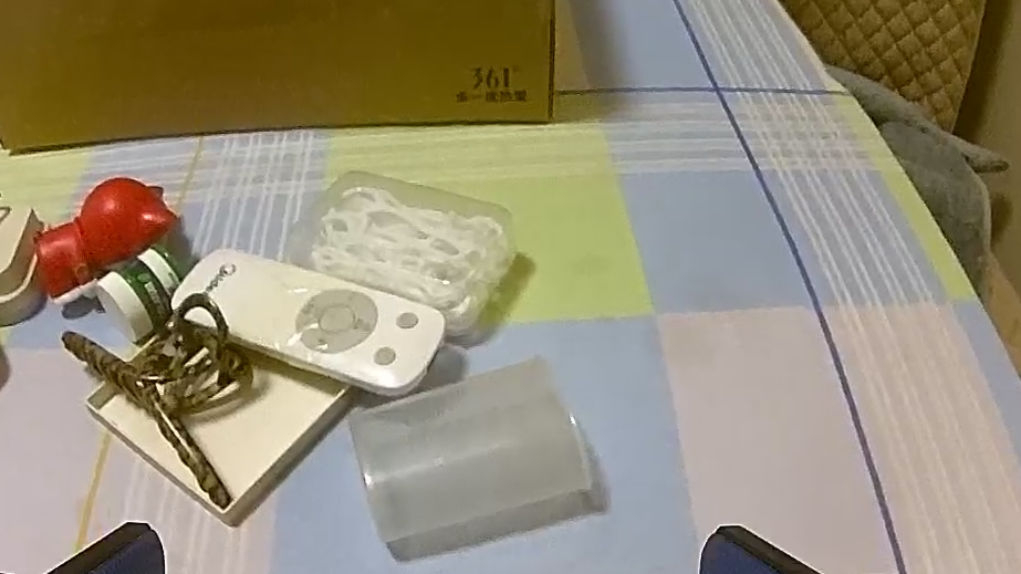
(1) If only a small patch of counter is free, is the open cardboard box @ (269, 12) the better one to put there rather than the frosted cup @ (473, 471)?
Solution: No.
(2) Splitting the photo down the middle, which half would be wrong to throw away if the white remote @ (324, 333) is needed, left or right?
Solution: Left.
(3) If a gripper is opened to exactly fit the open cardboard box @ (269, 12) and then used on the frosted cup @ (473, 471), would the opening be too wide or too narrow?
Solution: Too wide.
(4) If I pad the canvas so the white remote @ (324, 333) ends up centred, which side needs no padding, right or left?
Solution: Right.
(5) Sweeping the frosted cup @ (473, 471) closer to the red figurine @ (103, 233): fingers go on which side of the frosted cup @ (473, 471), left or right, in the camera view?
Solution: Right.
